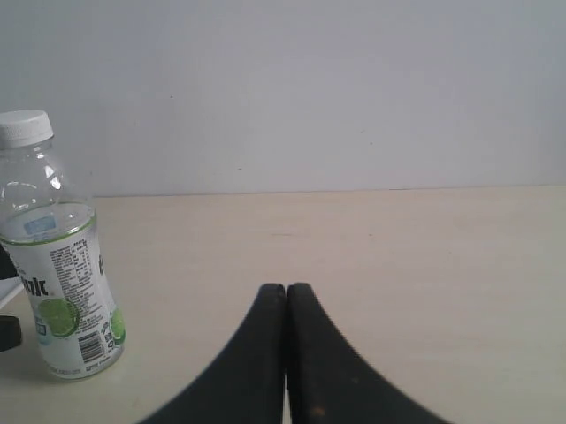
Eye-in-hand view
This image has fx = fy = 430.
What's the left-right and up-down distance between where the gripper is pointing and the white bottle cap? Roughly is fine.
Left by 168 millimeters / up by 15 millimeters.
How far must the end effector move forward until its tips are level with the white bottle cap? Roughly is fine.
184 millimeters.
